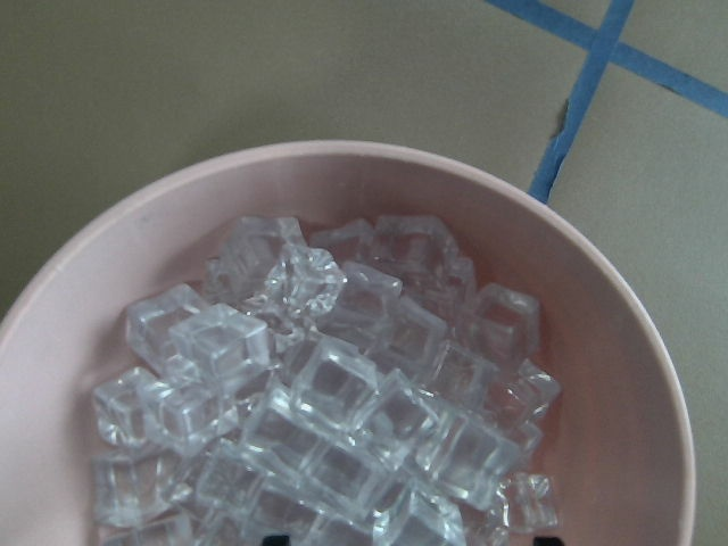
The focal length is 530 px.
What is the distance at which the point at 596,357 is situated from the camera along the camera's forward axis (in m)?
0.172

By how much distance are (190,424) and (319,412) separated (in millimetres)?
44

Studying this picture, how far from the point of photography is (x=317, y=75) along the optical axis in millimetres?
228

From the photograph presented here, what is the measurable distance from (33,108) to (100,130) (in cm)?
2.9

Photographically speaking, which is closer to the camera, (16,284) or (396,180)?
(396,180)

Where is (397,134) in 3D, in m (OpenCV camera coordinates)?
(0.014, -0.060, 0.232)

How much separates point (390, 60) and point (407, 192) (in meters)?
0.096

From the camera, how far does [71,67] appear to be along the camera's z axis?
22.0 cm

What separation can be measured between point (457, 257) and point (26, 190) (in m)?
0.183

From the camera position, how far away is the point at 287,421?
0.589 ft

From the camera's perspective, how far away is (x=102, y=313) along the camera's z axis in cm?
16.8

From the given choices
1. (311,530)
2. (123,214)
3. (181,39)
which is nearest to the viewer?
(123,214)

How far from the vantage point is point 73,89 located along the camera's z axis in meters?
0.221

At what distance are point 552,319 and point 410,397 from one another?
5.7 cm

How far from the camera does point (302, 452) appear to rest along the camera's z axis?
180 millimetres

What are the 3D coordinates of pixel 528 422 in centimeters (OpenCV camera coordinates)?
(6.2, 5.8, 20.1)

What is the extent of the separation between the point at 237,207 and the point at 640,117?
0.188 m

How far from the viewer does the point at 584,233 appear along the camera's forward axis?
9.51 inches

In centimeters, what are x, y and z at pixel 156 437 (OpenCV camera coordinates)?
(-7.1, 5.6, 17.8)

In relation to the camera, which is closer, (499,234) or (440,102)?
(499,234)

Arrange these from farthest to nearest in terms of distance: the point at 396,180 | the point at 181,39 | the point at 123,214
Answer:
the point at 181,39 > the point at 396,180 > the point at 123,214

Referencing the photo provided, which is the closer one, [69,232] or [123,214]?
[123,214]

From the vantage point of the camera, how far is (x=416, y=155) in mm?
137
